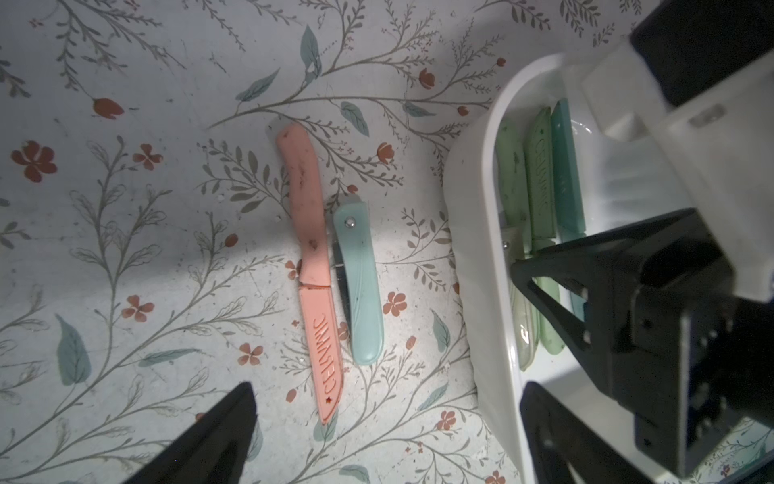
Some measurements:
* **gripper opening for the teal folding knife @ x=360, y=284:** 2.4 centimeters
* **direct distance the salmon-pink knife @ x=311, y=234–the table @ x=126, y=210:** 9.4 centimeters
* **object length the teal folding knife @ x=360, y=284:** 9.7 centimeters
* **depth at the table:** 14.0 centimeters
